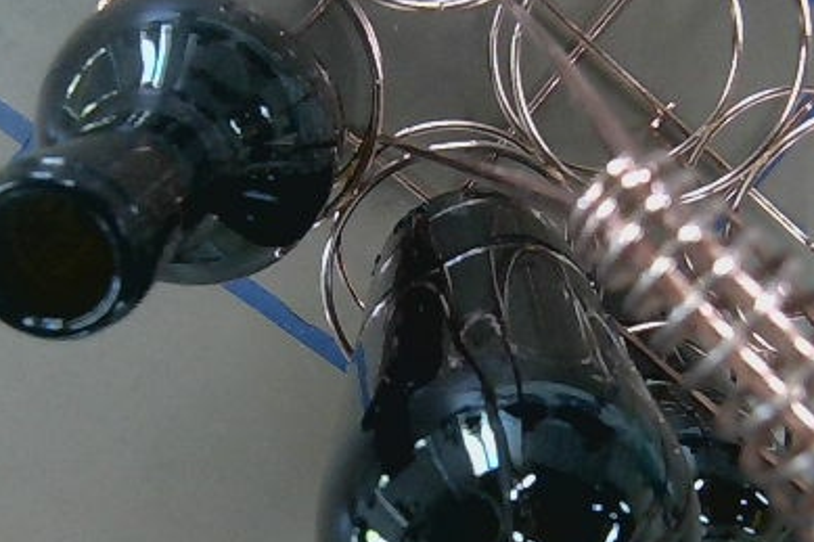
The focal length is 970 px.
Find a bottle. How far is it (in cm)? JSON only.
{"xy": [181, 164], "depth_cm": 19.8}
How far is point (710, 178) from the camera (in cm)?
39.9
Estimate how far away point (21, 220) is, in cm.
16.6
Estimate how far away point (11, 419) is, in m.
0.420
